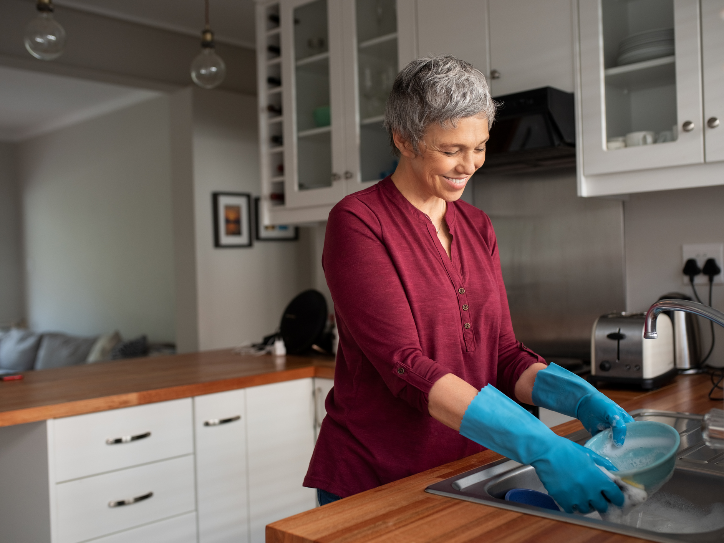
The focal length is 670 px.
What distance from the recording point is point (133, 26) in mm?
3889

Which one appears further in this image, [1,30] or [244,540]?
[1,30]

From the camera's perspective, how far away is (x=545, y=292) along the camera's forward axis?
8.10 feet

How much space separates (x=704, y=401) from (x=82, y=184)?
5976 millimetres

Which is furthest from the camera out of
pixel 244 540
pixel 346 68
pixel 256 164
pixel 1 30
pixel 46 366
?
pixel 46 366

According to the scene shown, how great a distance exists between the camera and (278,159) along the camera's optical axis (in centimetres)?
314

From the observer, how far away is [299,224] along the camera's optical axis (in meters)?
3.08

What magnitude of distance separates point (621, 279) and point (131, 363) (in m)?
1.88

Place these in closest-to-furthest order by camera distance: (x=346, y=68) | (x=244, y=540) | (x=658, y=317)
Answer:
(x=658, y=317) < (x=244, y=540) < (x=346, y=68)

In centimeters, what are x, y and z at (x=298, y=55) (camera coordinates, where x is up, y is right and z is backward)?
(97, -28, -299)

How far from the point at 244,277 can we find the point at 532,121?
9.02ft

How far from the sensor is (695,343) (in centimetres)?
207

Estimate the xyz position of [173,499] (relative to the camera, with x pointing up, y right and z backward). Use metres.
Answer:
(-0.72, -0.60, -2.12)

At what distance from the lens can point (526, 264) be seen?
252 centimetres

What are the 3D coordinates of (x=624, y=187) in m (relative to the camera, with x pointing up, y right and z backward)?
(0.25, 0.77, -1.96)

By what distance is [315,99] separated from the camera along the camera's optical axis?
9.67ft

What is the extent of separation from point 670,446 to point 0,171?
769 cm

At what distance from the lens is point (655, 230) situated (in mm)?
2223

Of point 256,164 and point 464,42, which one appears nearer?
point 464,42

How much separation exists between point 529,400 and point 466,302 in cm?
21

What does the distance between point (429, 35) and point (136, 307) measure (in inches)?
166

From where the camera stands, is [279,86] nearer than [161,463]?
No

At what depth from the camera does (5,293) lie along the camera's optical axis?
7.20 m
